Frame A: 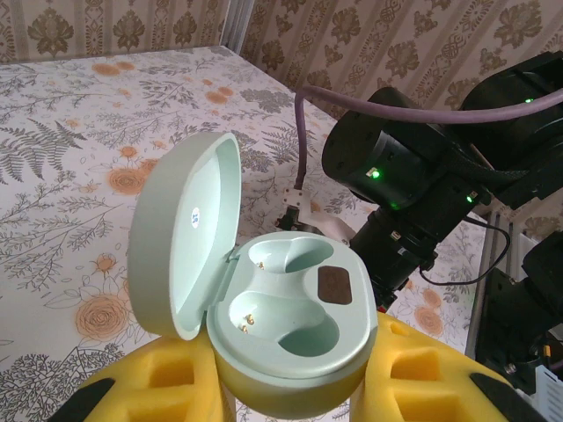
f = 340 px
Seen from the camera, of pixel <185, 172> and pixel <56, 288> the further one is pixel <56, 288>.
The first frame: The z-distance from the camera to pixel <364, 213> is 53.3 cm.
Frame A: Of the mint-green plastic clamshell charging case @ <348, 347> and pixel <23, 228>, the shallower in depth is the mint-green plastic clamshell charging case @ <348, 347>.
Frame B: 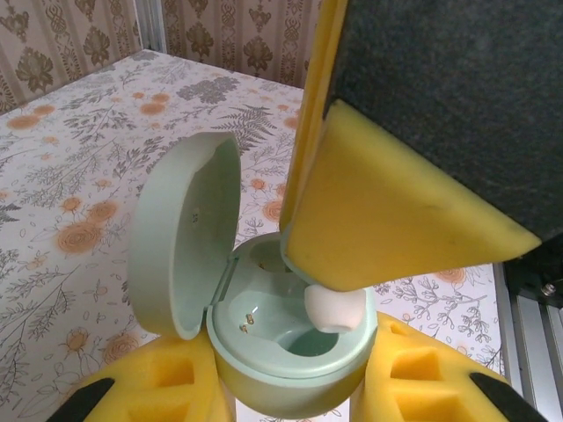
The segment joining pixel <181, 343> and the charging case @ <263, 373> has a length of 1.9 cm.
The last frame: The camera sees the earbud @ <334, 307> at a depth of 7.4 cm.
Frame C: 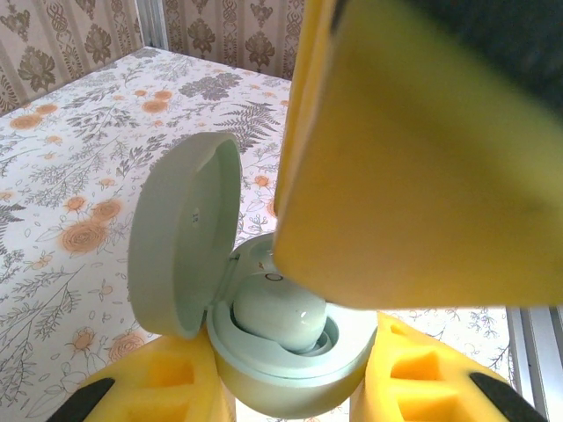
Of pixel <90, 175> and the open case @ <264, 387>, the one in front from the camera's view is the open case @ <264, 387>.
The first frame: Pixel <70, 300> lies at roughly 28.4 cm from the camera.
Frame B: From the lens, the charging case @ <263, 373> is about 6.5 cm away.
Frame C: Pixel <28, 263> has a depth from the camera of 32.9 cm.
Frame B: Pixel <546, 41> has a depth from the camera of 3.6 cm.
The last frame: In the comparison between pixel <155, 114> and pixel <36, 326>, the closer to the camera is pixel <36, 326>.
